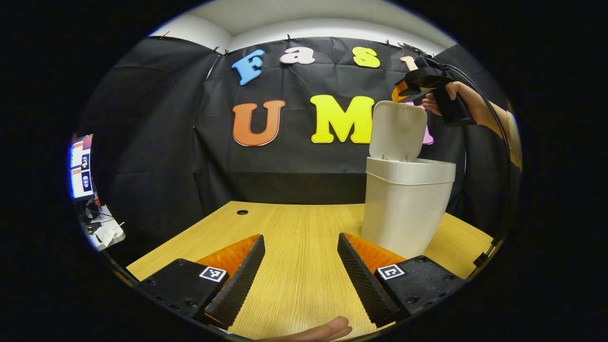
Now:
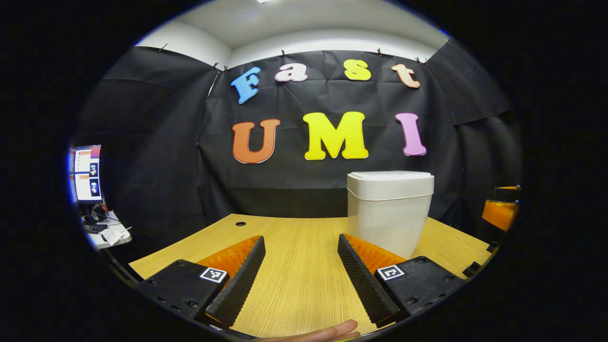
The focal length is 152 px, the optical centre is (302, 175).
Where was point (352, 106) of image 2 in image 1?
[361, 91]
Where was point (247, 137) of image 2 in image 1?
[248, 118]
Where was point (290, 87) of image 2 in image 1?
[296, 69]
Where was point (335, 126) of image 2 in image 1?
[344, 109]
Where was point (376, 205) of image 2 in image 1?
[404, 190]
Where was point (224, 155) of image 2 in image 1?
[223, 137]
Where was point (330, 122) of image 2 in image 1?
[339, 105]
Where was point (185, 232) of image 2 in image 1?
[181, 222]
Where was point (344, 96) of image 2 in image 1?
[352, 81]
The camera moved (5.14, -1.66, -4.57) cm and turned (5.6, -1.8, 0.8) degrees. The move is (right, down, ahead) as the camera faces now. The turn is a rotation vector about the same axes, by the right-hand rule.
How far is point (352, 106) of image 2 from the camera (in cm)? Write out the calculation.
Same point in image 1: (361, 91)
Lens distortion: too large to triangulate
Depth by eye: about 74.4 cm
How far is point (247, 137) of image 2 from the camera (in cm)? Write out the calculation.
Same point in image 1: (248, 118)
Lens distortion: too large to triangulate
Depth by eye: about 78.2 cm
